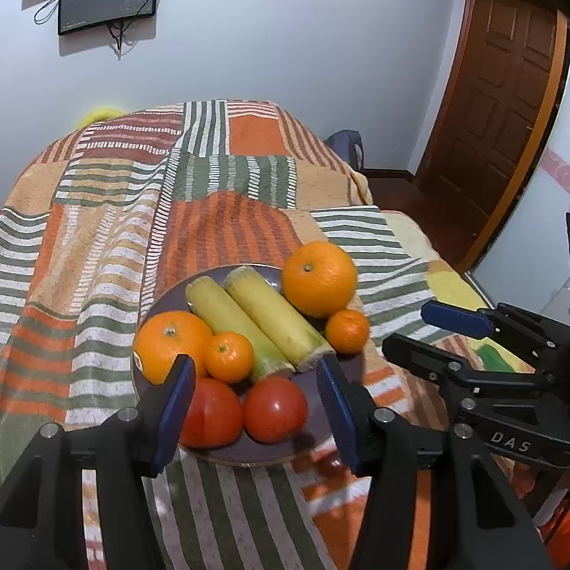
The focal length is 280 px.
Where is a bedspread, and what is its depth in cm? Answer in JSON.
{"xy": [182, 181], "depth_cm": 39.2}
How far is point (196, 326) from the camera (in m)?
0.202
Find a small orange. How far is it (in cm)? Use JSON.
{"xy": [230, 354], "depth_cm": 17.6}
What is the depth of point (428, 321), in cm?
17.9
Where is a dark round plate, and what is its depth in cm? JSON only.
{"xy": [245, 453], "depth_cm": 16.9}
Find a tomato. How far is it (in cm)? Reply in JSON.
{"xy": [275, 405], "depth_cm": 16.2}
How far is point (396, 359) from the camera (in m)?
0.143
